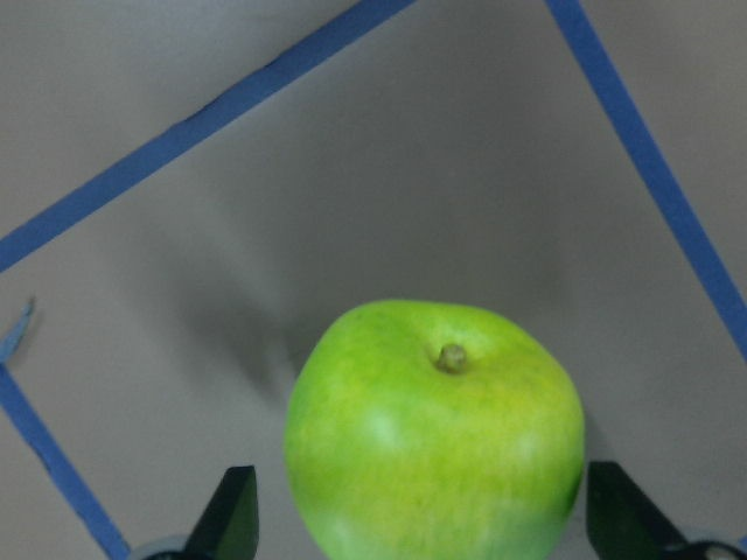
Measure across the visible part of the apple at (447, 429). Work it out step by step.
True span: about 8.8 cm
Edges: (286, 429), (583, 429)
Span in pixels = 583 - 286 = 297 px
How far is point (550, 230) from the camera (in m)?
0.196
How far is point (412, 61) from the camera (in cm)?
19.0
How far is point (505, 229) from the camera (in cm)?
19.6
